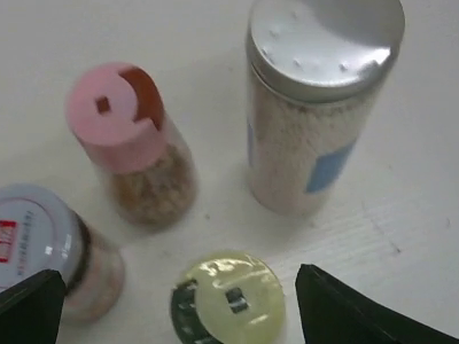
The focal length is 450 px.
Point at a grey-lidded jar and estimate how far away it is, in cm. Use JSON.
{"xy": [327, 21], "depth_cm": 17.1}
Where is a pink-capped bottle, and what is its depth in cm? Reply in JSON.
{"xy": [139, 153], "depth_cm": 22.3}
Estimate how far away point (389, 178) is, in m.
0.304
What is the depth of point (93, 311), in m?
0.272
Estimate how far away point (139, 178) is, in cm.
24.7
